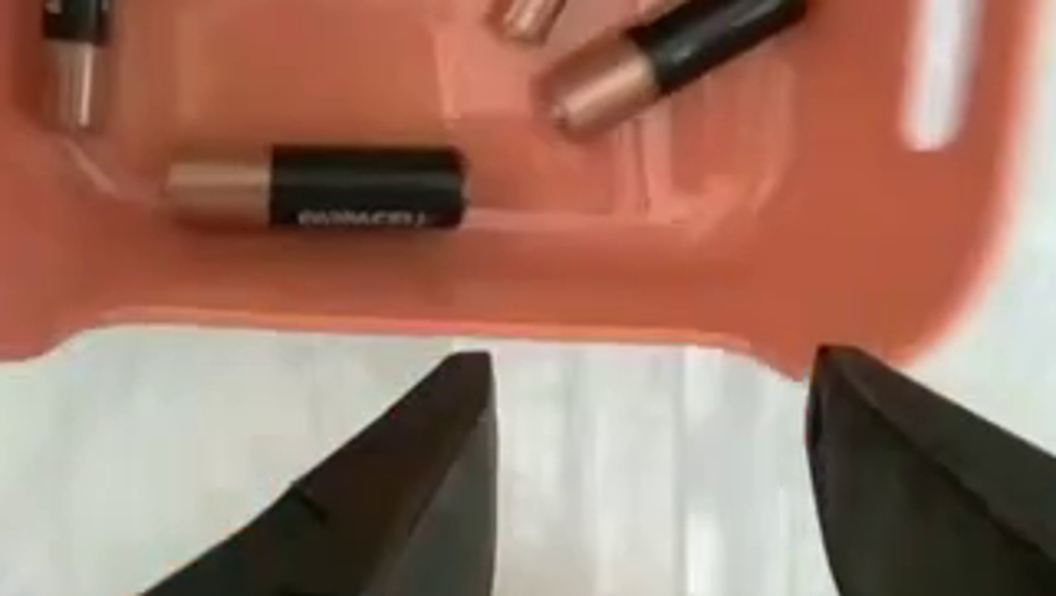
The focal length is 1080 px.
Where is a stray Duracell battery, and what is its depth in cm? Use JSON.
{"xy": [291, 186], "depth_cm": 17.3}
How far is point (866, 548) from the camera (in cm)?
9.1
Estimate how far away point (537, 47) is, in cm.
18.6
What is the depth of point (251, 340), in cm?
18.9
